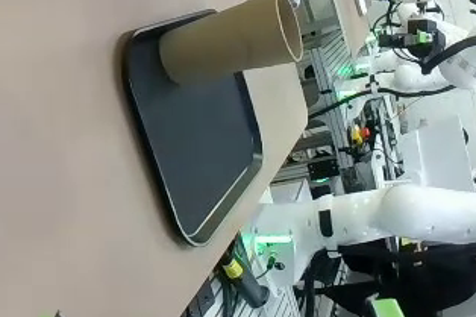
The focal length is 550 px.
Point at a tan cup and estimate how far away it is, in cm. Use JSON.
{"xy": [250, 35], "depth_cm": 59.7}
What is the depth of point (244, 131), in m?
0.866
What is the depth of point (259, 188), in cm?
87.1
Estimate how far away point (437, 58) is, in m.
1.131
